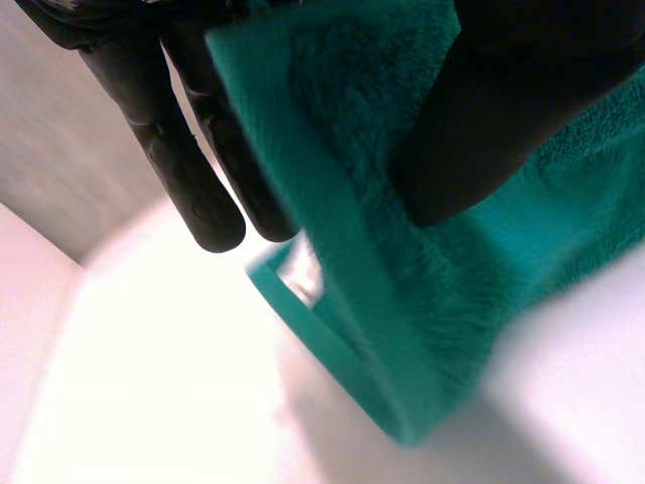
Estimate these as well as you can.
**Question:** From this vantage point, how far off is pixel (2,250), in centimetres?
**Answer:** 54.4 cm.

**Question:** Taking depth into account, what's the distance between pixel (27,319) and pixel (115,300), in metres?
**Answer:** 0.114 m.

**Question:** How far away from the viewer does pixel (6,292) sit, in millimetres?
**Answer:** 499 mm.

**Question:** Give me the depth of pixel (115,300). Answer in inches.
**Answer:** 19.8 in.

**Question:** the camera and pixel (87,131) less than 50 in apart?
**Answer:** Yes.

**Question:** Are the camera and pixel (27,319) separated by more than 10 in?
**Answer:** Yes.

